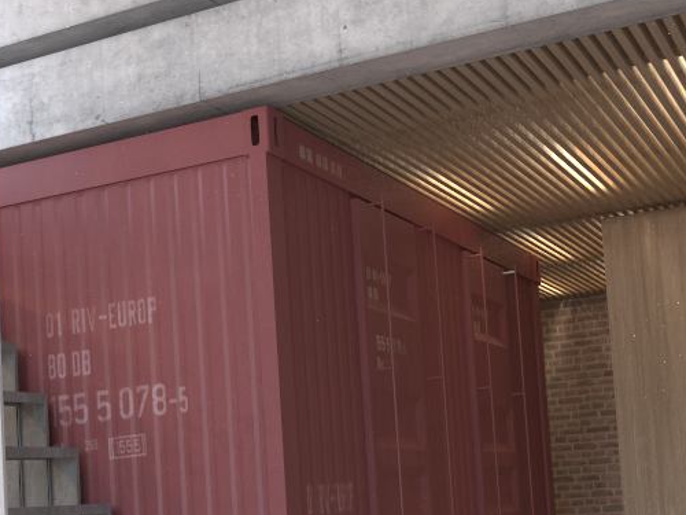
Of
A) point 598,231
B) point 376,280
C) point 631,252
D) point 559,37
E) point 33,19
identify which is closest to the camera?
point 559,37

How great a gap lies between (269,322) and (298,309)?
32 cm

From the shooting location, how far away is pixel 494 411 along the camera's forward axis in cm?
874

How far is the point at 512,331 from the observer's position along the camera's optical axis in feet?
31.1

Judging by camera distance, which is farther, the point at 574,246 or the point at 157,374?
the point at 574,246

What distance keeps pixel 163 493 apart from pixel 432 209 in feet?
9.87

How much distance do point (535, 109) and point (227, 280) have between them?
1979mm

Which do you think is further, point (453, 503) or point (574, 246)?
point (574, 246)

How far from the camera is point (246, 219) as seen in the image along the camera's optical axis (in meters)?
5.92

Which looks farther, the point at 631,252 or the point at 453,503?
the point at 631,252

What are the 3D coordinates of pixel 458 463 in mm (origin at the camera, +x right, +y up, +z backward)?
(770, -1364, -7956)

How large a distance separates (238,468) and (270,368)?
1.70ft

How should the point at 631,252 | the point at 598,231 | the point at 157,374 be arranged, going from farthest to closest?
the point at 598,231, the point at 631,252, the point at 157,374

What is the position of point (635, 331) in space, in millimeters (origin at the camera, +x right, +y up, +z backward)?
(2095, -544, -8824)

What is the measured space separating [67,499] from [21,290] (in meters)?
1.20

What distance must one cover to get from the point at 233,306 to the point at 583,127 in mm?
2420

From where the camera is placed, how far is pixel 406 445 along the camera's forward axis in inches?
278

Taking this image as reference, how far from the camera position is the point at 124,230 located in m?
6.21

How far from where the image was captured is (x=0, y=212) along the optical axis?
21.5ft

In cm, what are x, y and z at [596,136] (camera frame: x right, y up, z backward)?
(143, 67, -715)

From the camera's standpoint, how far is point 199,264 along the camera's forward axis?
5997 millimetres

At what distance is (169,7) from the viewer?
6.27 metres

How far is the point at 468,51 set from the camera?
18.5 ft
